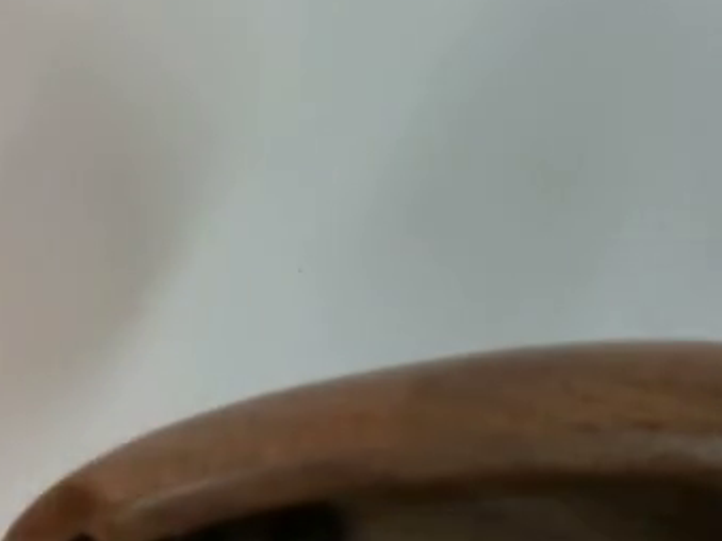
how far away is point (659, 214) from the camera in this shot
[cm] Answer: 32.8 centimetres
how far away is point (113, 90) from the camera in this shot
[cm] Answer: 35.9 centimetres
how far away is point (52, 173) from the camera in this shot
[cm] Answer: 35.8 centimetres
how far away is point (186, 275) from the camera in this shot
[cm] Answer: 34.7 centimetres
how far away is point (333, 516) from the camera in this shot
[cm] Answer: 13.9 centimetres
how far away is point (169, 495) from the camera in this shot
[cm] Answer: 12.8 centimetres
